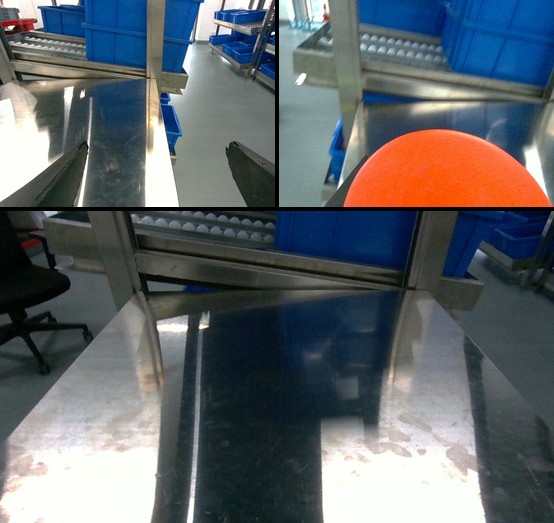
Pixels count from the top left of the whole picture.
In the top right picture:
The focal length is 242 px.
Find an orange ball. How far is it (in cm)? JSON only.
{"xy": [450, 195], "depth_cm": 6.2}
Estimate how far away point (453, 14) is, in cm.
82.9
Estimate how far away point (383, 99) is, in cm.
72.9
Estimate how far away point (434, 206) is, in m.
0.060
